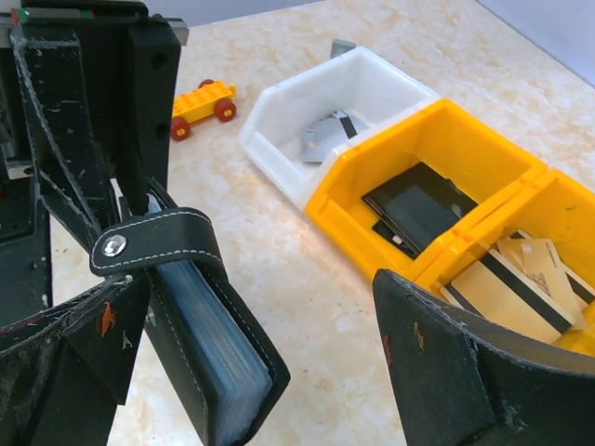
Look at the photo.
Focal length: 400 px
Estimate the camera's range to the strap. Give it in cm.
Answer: 14.1 cm
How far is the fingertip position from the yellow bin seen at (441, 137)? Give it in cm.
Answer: 34.1 cm
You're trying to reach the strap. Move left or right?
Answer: left
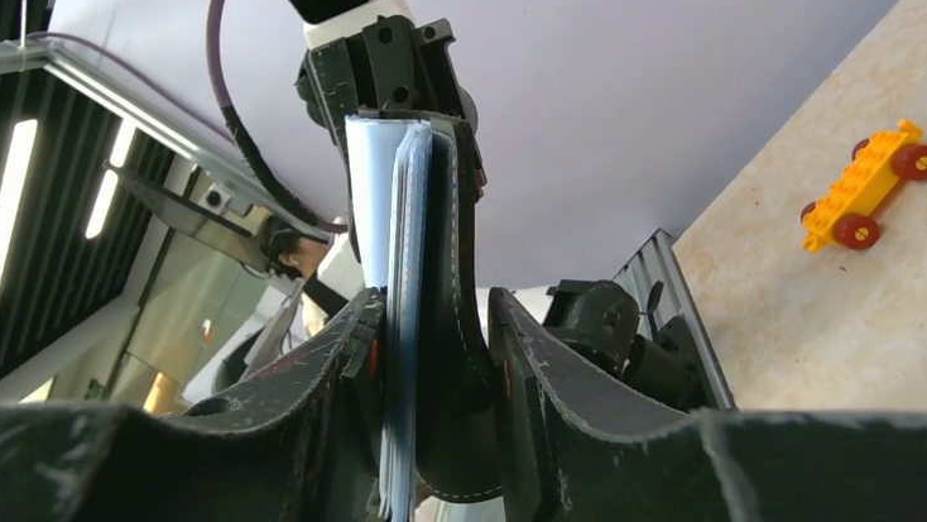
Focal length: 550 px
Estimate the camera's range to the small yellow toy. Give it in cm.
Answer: 40.6 cm
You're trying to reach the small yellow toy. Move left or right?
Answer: right
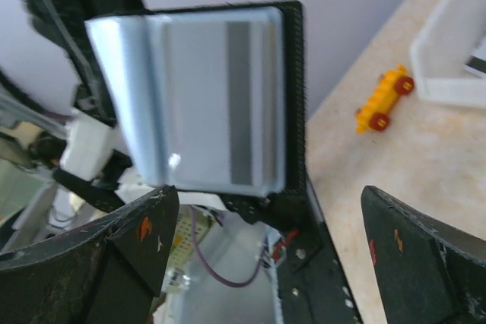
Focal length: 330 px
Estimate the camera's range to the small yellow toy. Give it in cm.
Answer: 48.1 cm
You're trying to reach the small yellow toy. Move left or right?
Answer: right
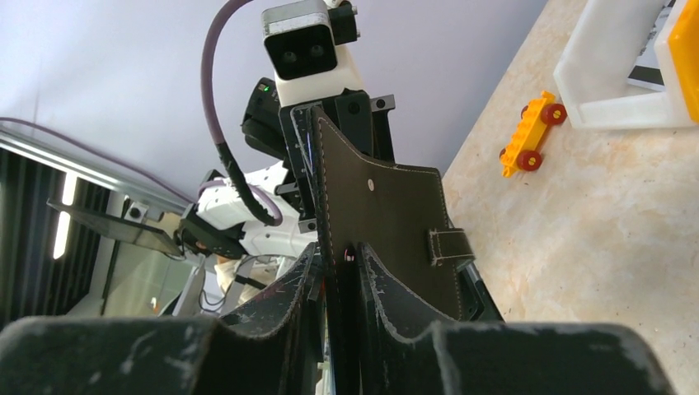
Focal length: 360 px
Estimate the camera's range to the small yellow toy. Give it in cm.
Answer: 44.5 cm
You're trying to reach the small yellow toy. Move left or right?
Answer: right
